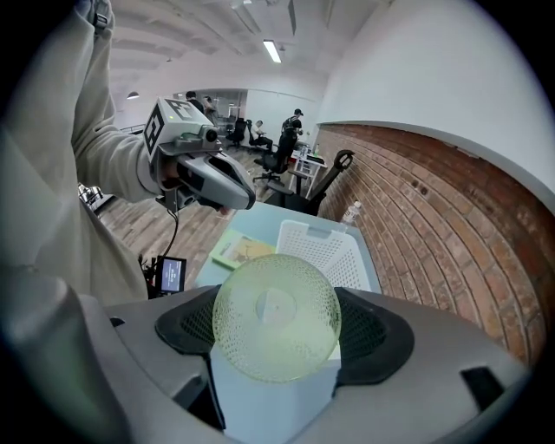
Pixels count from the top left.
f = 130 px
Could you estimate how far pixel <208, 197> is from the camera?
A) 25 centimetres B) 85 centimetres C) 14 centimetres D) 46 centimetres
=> C
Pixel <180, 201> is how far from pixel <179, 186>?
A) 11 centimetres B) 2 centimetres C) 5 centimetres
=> B
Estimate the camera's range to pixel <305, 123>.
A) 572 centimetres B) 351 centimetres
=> B
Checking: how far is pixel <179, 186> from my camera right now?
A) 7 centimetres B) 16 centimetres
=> B
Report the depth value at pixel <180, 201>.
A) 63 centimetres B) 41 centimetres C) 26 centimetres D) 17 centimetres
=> D
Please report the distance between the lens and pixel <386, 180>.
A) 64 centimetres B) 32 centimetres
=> A
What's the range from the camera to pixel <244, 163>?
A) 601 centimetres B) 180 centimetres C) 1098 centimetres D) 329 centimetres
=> D
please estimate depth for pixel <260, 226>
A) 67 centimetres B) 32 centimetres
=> A
